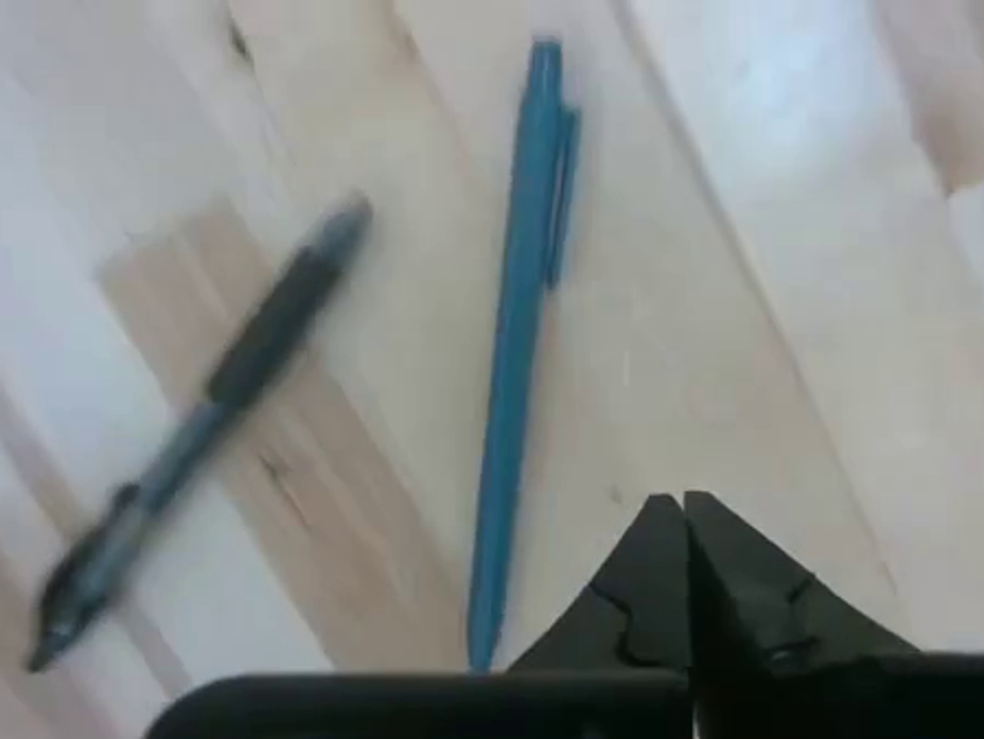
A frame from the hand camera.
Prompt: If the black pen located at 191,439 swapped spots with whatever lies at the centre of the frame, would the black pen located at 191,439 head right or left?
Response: Right

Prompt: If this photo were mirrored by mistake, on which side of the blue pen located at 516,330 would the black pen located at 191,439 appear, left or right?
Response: Right

